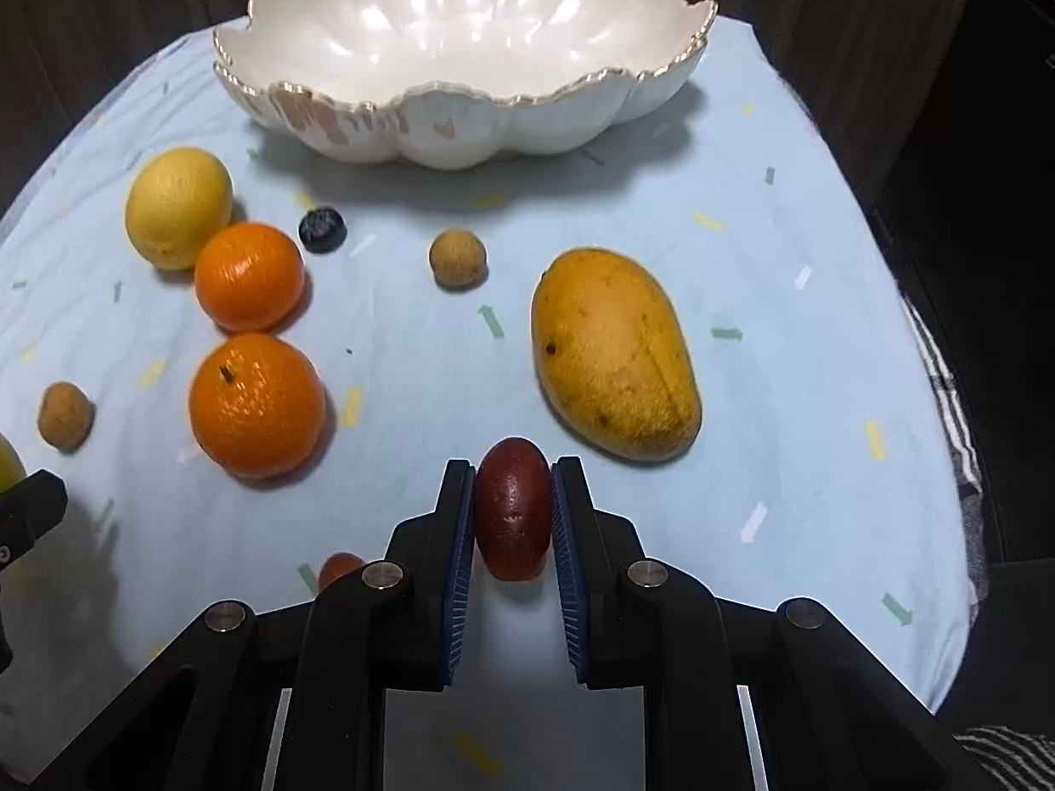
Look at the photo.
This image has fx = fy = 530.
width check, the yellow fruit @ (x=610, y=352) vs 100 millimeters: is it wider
nope

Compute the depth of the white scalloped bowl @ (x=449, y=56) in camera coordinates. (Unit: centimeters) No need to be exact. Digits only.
31

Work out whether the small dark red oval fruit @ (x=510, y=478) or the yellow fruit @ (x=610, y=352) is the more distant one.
yellow fruit

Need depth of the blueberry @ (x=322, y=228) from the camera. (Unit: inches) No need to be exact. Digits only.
8

